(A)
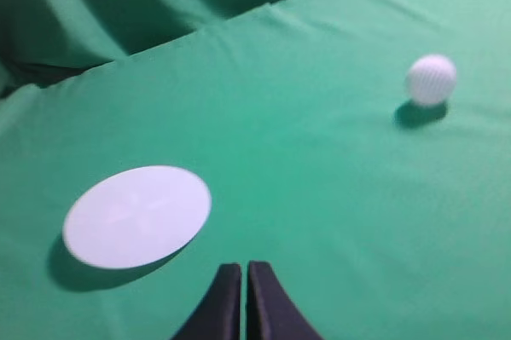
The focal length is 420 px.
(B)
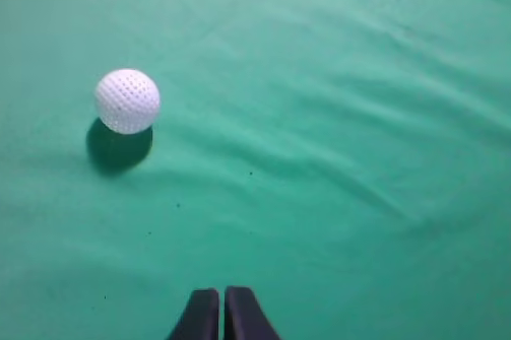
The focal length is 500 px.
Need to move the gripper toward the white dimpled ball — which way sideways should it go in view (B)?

left

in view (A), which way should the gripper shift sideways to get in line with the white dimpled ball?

right

